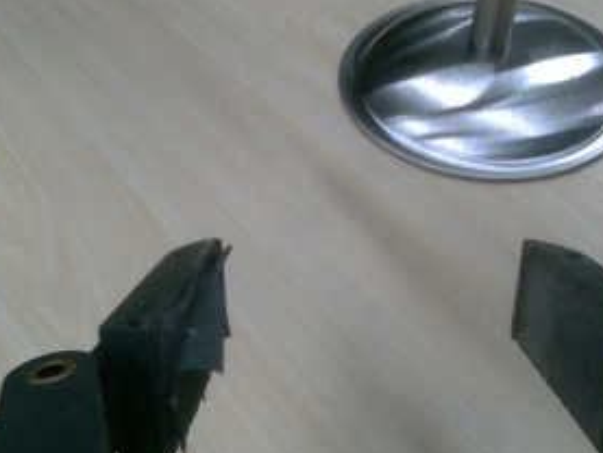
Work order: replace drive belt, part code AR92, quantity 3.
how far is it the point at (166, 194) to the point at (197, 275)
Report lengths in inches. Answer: 6 inches
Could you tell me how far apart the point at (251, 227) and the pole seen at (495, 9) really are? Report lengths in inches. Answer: 6 inches
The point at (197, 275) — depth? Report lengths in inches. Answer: 3 inches
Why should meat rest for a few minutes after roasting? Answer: Resting lets the juices settle back into the meat, so less runs out when it is carved.
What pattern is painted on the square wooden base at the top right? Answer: The base at the top right is actually round and shiny metal, with no painted pattern.
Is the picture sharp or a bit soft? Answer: The picture is a bit soft and grainy, without crisp fine detail.
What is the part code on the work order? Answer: The part code is AR92.
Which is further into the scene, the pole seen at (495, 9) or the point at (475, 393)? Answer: The pole seen at (495, 9)
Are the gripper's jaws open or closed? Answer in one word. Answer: Open
